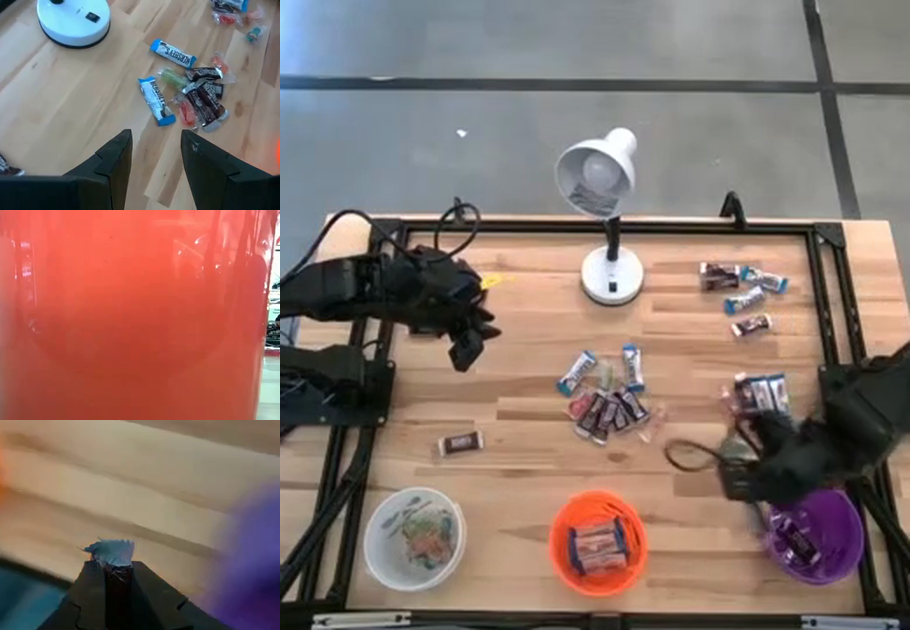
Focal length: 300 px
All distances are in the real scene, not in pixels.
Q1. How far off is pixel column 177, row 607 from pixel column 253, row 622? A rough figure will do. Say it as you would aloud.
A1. twenty-three centimetres

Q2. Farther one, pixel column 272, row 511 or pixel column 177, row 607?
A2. pixel column 272, row 511

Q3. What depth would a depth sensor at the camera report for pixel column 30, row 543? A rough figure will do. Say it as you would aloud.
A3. thirty-three centimetres

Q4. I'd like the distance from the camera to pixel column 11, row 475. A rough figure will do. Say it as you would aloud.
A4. twenty-nine centimetres

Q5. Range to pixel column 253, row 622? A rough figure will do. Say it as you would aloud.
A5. twenty-eight centimetres

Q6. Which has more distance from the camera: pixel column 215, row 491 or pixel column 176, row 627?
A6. pixel column 215, row 491

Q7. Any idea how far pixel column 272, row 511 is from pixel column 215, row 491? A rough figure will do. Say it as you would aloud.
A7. four centimetres

